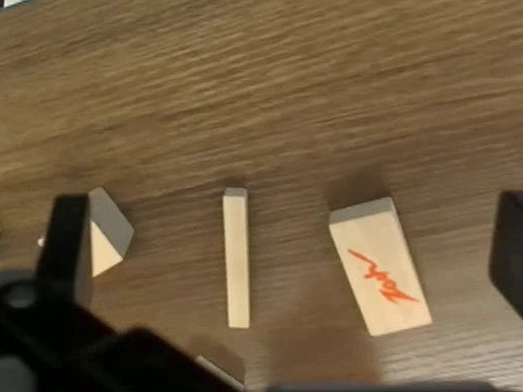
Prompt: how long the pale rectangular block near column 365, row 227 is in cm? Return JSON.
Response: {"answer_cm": 6.2}

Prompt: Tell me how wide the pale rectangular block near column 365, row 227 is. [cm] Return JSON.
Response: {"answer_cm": 2.9}

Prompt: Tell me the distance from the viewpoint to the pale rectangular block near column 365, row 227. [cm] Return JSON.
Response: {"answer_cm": 32.7}

